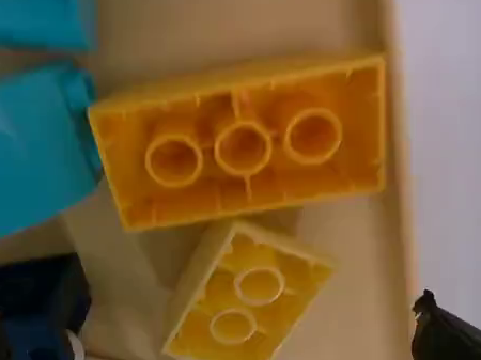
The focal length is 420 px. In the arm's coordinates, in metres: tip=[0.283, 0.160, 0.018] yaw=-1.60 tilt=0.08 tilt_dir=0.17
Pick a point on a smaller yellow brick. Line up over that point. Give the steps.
Smaller yellow brick: pixel (260, 307)
Spot straight below the gripper: (213, 272)
Gap right in the image ≈ 0.014 m
Gap up in the image ≈ -0.015 m
Image right, in the arm's axes = (cos(yaw), sin(yaw)) = (cos(-1.60), sin(-1.60)) = (-0.029, -1.000)
Image up, in the arm's axes = (-sin(yaw), cos(yaw)) = (1.000, -0.029)
Move = gap right × image right + gap up × image up = 0.014 × (-0.029, -1.000) + (-0.015) × (1.000, -0.029) = (-0.015, -0.014) m
Target = tip + move = (0.283, 0.160) + (-0.015, -0.014) = (0.268, 0.146) m
Length of the move = √((-0.015)² + (-0.014)²) = 0.021 m
Lined up before moving (within 0.02 m)? 0.021 ≥ 0.02, so no
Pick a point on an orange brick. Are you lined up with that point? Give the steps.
Orange brick: pixel (344, 123)
Spot straight below the gripper: (213, 272)
Gap right in the image ≈ 0.032 m
Gap up in the image ≈ 0.043 m
Image right, in the arm's axes = (cos(yaw), sin(yaw)) = (cos(-1.60), sin(-1.60)) = (-0.029, -1.000)
Image up, in the arm's axes = (-sin(yaw), cos(yaw)) = (1.000, -0.029)
Move = gap right × image right + gap up × image up = 0.032 × (-0.029, -1.000) + 0.043 × (1.000, -0.029) = (0.042, -0.033) m
Target = tip + move = (0.283, 0.160) + (0.042, -0.033) = (0.325, 0.127) m
Length of the move = √(0.042² + (-0.033)²) = 0.053 m
Lined up (within 0.02 m)? 0.053 ≥ 0.02, so no
